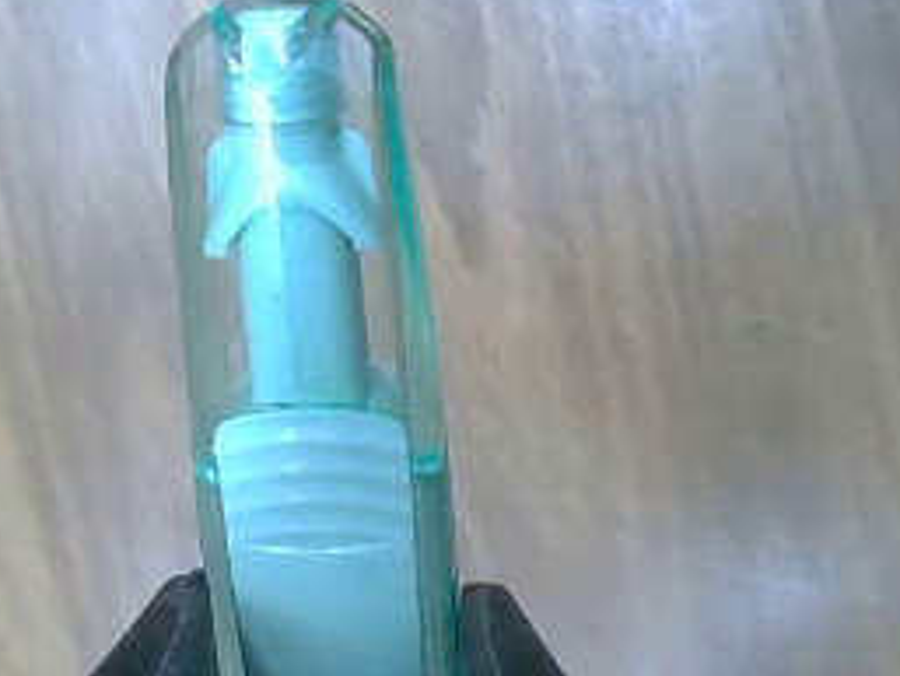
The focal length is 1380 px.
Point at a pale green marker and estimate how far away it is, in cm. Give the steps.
Location: (316, 429)
Opposite edges: (189, 413), (440, 391)
Size in the image = √((440 − 189)² + (413 − 391)²) = 252 px
True size ≈ 2.4 cm
Distance from the camera = focal length × true size / size in the image = 1380 × 2.4 / 252 = 13.1 cm
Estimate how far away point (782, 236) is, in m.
0.23
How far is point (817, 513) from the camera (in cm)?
24.2
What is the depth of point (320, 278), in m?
0.12
